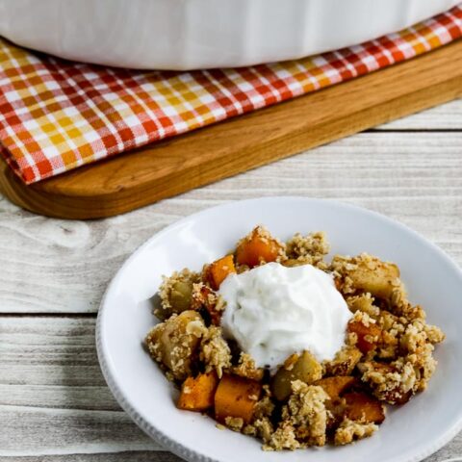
- the whipped cream dollop distance from lens (cm): 66.0
- sensor-to-spot at (435, 255) distance (cm): 72.4
- nearer item, the crumble dessert vs the spot at (185, 164): crumble dessert
